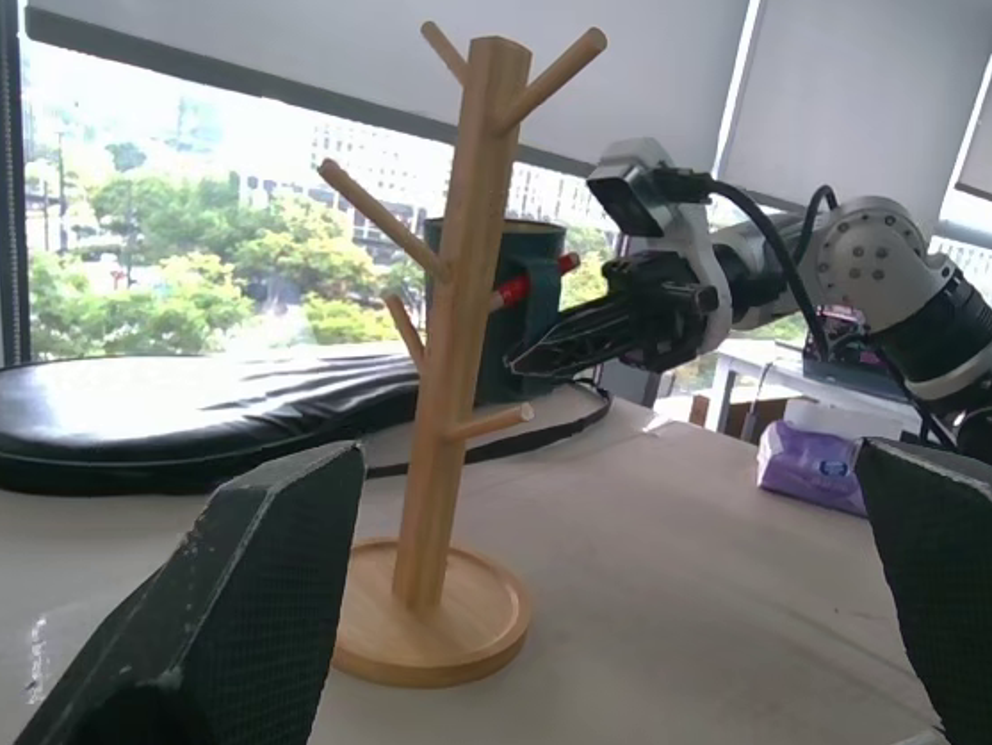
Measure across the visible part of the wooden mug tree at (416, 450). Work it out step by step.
True size ≈ 27.2 cm
Edges: (386, 681), (470, 44)
Apparent size = sqrt((470 - 386)^2 + (681 - 44)^2) = 643 px
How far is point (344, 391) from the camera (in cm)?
57.8
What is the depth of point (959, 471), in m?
0.082
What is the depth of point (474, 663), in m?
0.327
